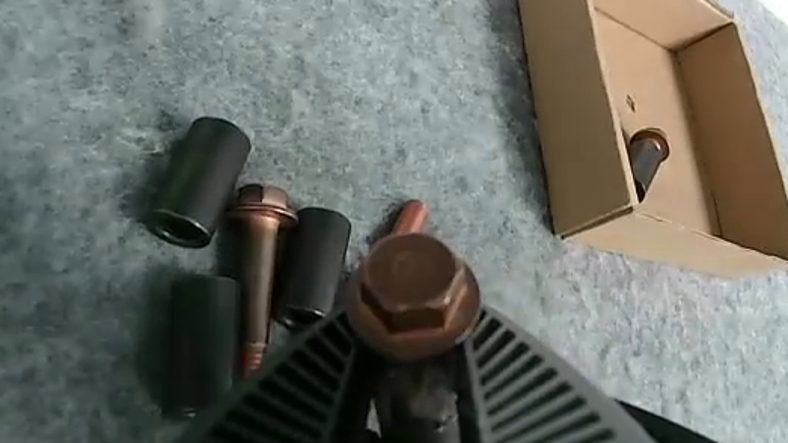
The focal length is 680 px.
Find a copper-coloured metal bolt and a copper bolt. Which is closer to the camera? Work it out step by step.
Copper-coloured metal bolt: pixel (416, 297), depth ≈ 10.2 cm
Copper bolt: pixel (261, 210), depth ≈ 18.7 cm
Compare the depths: 10.2 < 18.7
Closer: copper-coloured metal bolt
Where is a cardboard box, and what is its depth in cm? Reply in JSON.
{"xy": [630, 51], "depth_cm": 38.1}
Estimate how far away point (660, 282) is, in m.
0.320
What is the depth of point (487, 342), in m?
0.107
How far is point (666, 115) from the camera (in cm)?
38.1
